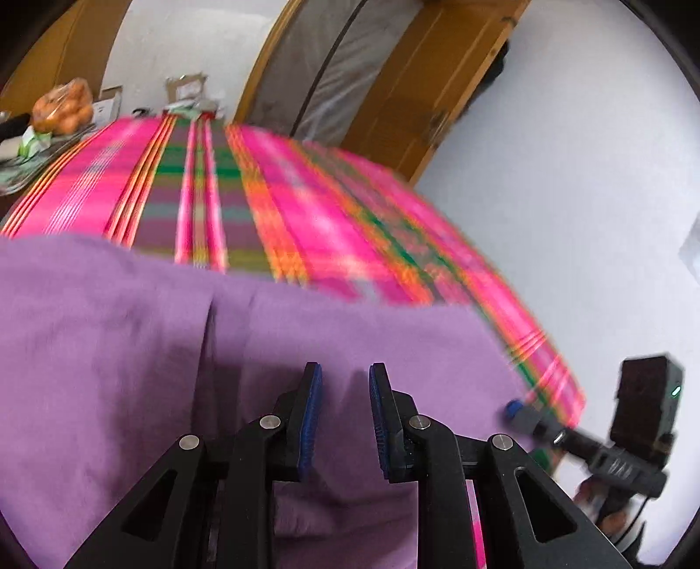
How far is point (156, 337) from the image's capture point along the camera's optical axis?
9.6 centimetres

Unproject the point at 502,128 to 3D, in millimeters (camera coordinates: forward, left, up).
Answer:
(907, -715, 802)

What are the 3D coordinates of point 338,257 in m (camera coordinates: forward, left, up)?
(0.256, 0.009, 0.042)

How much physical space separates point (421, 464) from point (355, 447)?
0.062 meters

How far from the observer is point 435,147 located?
99.8cm

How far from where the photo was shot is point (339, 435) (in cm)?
12.2

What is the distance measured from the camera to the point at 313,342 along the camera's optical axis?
14.6cm

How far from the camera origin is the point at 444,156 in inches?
48.54

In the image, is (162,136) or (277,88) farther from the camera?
(277,88)

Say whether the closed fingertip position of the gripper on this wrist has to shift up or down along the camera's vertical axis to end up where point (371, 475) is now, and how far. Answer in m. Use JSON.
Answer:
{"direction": "down", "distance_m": 0.051}

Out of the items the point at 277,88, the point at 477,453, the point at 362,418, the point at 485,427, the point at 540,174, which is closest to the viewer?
the point at 477,453

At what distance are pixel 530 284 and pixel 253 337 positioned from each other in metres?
1.054

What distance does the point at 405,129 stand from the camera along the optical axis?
115.2cm

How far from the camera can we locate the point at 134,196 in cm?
18.4

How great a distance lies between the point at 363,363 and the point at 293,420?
7.8 cm

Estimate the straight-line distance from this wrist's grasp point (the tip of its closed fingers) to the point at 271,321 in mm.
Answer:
49

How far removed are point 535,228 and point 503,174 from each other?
0.292 metres

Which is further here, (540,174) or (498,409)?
(540,174)

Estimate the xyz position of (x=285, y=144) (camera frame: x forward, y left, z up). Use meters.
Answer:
(0.481, 0.130, 0.324)

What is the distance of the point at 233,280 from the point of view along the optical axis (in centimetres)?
15.5

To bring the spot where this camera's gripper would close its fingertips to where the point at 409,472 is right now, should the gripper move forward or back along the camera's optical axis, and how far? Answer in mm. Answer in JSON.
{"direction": "back", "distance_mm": 64}

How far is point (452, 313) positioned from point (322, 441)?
0.165 m

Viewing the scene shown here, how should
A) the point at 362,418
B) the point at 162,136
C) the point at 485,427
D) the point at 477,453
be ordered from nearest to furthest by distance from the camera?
the point at 477,453
the point at 362,418
the point at 485,427
the point at 162,136

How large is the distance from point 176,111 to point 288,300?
141.3 cm

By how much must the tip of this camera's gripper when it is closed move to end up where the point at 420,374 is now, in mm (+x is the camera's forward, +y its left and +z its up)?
(43, -49, -15)

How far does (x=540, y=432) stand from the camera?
0.459 ft
